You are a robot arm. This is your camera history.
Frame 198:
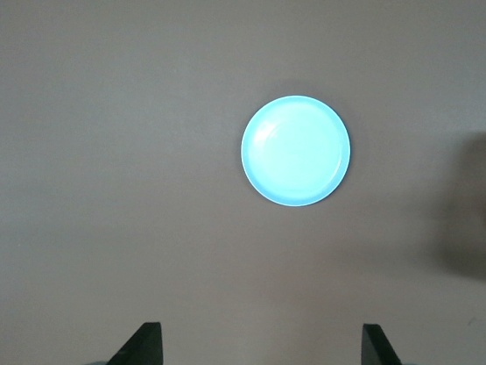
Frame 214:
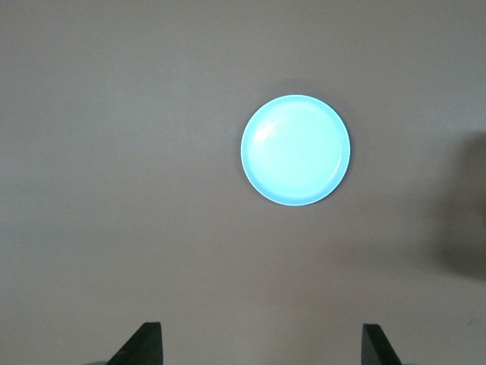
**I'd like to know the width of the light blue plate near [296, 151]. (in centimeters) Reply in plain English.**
The estimated width of the light blue plate near [296, 151] is 18.7 centimeters.

